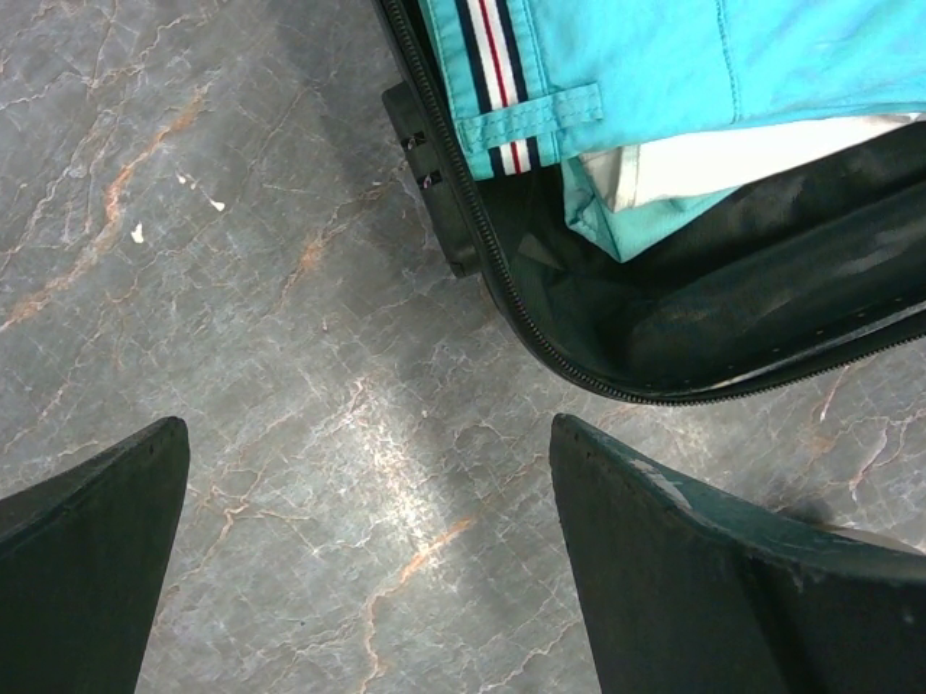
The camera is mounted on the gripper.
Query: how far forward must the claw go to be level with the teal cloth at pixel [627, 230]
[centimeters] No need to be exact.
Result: 14 cm
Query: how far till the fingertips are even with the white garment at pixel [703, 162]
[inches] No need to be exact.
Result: 6 in
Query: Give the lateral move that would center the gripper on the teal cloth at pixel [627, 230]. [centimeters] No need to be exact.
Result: 12 cm to the right
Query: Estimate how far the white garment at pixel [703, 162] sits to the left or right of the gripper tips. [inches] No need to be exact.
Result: 5 in to the right
